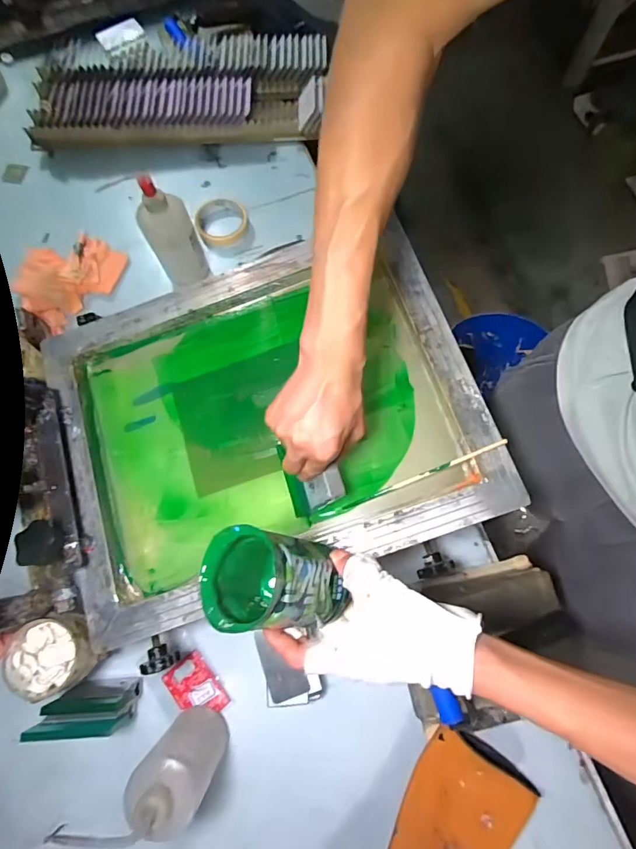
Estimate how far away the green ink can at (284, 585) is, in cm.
35.2
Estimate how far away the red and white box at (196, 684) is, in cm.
56.7
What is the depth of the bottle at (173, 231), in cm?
65.4
